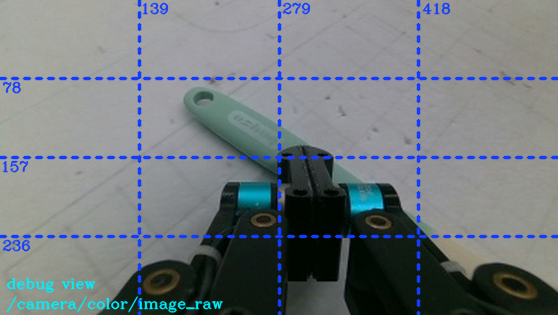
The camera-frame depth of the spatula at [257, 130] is 10.7 centimeters.
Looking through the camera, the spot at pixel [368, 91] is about 14.3 centimeters away.
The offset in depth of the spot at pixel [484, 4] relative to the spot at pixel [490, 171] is 6.1 centimeters.
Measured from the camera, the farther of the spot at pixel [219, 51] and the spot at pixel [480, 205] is the spot at pixel [219, 51].
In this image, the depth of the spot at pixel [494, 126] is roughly 13.9 centimeters.
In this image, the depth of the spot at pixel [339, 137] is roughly 12.8 centimeters.
